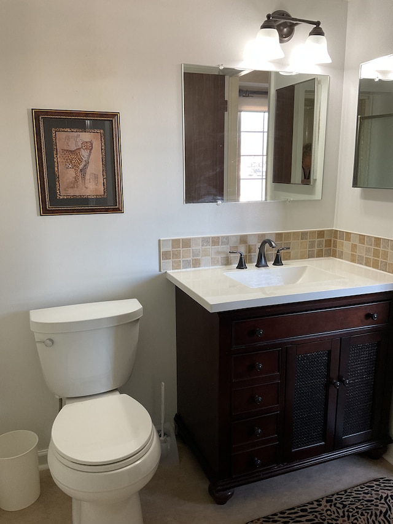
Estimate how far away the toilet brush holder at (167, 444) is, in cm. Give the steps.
Edge pixels: (166, 423), (171, 465)
Physical size ≈ 21.1 cm
Size in pixels = sqrt((171 - 166)^2 + (465 - 423)^2) = 42 px
Focal length ≈ 430 px
Distance from the camera = focal length * physical size / size in pixels = 430 * 21.1 / 42 = 216.0 cm
